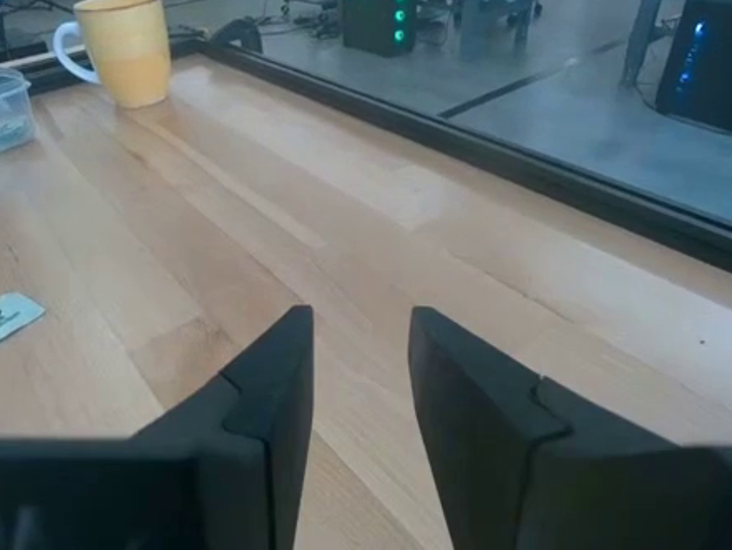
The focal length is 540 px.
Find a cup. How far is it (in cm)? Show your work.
Pixel: (120, 27)
Opposite edges: (53, 49), (168, 49)
Apparent size = 168 − 53 = 115 px
Real size ≈ 11.9 cm
Distance = focal length × real size ÷ apparent size = 540 × 11.9 ÷ 115 = 55.9 cm
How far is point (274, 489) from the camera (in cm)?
6.0
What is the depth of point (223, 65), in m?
0.685
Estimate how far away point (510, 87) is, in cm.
295.1
